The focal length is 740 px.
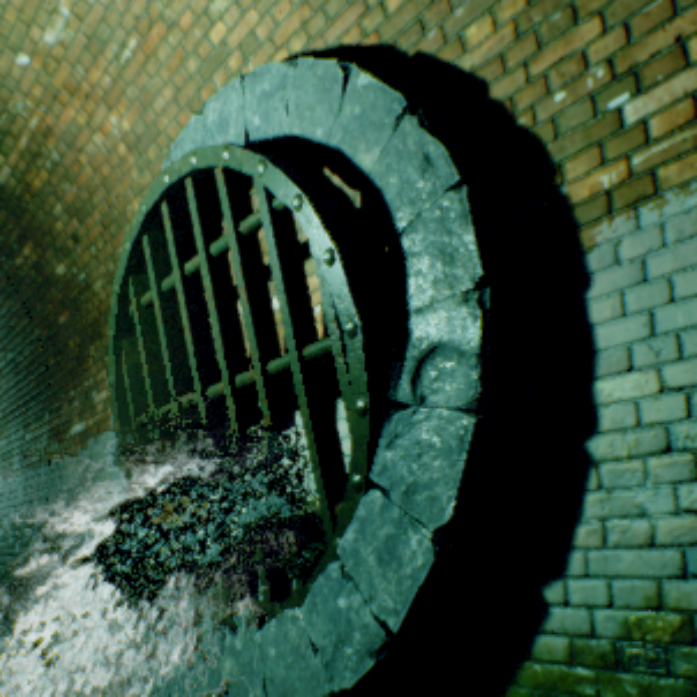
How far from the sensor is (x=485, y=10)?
320cm

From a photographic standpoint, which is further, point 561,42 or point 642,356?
point 561,42

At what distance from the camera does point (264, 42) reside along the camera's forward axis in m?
4.07

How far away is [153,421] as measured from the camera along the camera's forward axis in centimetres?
447

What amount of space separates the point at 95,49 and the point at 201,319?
82.3 inches

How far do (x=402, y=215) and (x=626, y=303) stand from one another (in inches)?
36.8

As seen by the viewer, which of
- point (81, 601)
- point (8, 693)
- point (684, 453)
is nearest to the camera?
point (684, 453)

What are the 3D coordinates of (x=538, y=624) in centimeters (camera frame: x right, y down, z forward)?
(63, 96, 264)

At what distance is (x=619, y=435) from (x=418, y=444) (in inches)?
26.2

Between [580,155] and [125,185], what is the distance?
11.8 feet

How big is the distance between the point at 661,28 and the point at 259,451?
7.97ft

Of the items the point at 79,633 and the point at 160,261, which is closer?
the point at 160,261

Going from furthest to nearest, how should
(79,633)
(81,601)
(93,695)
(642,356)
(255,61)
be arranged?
1. (81,601)
2. (79,633)
3. (93,695)
4. (255,61)
5. (642,356)

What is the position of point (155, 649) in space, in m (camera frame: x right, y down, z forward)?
(-1.13, 1.77, 4.10)

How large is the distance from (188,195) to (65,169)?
7.63 ft

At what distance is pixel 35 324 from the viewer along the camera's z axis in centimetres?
742

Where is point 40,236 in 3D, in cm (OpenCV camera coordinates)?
(-288, -104, 655)

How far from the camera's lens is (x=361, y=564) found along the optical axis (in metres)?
2.93

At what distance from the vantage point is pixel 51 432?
7236 millimetres

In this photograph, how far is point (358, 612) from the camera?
2.88m

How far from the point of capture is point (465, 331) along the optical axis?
9.07 ft

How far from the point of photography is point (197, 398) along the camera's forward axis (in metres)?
4.05

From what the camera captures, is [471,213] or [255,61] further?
[255,61]
